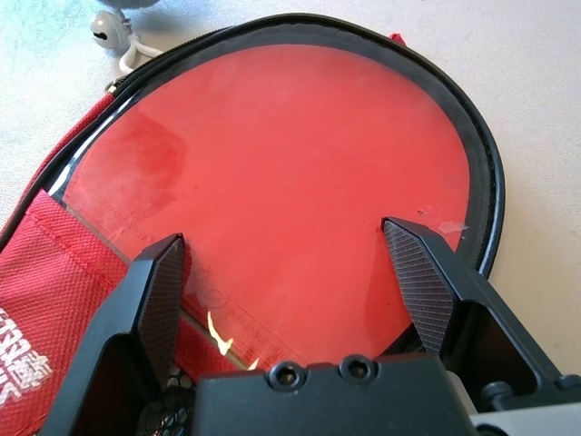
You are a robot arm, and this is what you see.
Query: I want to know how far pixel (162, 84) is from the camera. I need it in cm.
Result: Its depth is about 16.1 cm.
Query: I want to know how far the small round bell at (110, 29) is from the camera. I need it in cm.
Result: Its depth is about 17.3 cm.
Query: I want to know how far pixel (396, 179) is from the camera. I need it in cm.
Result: Its depth is about 14.0 cm.
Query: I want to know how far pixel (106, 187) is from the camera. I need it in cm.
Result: Its depth is about 13.9 cm.
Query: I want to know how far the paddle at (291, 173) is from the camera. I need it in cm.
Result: Its depth is about 14.2 cm.
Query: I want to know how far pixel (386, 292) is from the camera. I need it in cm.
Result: Its depth is about 12.2 cm.
